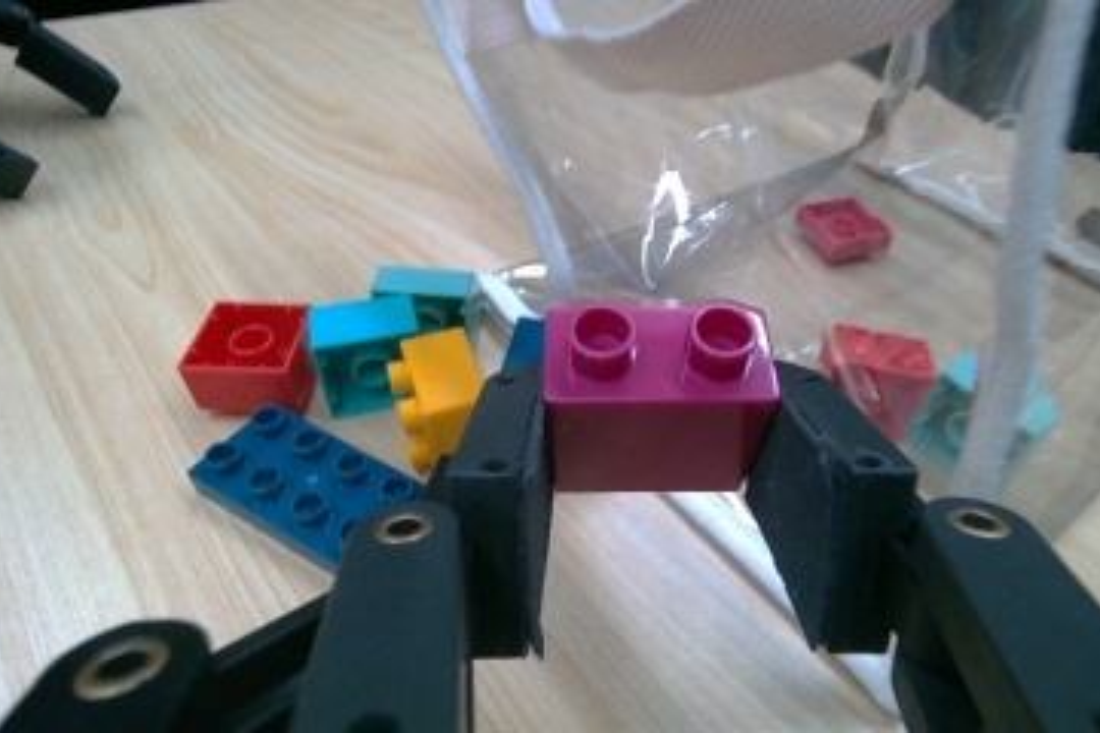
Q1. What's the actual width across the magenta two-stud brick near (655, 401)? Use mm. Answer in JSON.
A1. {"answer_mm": 31}

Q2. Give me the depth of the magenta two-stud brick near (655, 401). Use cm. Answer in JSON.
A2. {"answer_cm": 8.9}

